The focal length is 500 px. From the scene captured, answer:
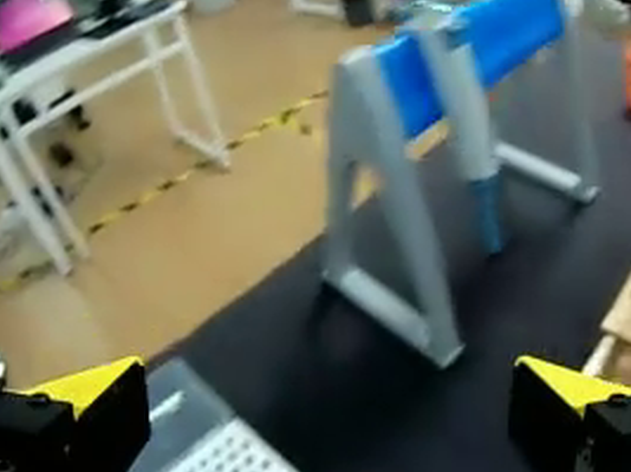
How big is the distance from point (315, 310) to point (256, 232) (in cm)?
129.8

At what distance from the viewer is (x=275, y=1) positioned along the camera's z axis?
3824mm

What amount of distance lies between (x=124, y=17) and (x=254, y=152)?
819mm

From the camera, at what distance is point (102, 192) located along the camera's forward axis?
2169 mm

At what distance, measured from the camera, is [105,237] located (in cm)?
191.8

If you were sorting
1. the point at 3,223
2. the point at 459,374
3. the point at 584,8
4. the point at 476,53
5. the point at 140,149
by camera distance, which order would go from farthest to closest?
the point at 140,149, the point at 3,223, the point at 584,8, the point at 459,374, the point at 476,53

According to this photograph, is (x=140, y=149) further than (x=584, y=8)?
Yes

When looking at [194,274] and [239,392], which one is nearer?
[239,392]

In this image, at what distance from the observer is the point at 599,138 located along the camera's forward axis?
623 millimetres

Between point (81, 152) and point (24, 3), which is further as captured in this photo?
point (81, 152)

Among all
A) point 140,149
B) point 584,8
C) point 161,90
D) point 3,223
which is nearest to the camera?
point 584,8

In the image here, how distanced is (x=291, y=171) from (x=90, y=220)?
2.946 ft

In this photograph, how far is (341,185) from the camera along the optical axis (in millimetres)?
402

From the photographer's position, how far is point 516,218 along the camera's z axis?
21.57 inches

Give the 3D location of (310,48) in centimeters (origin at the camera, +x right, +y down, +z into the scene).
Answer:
(-3.1, -114.7, 292.7)

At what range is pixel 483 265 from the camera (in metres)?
0.509

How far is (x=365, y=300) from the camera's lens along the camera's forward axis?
48.9cm

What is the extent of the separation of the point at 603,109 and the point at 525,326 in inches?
17.07

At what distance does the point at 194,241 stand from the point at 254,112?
3.000 ft

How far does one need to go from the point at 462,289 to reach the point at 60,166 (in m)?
2.498

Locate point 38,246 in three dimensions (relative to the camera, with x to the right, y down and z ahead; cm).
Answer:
(-119.7, 7.2, 194.8)

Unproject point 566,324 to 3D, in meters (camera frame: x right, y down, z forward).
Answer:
(0.238, 0.090, 0.434)

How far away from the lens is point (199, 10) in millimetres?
3974
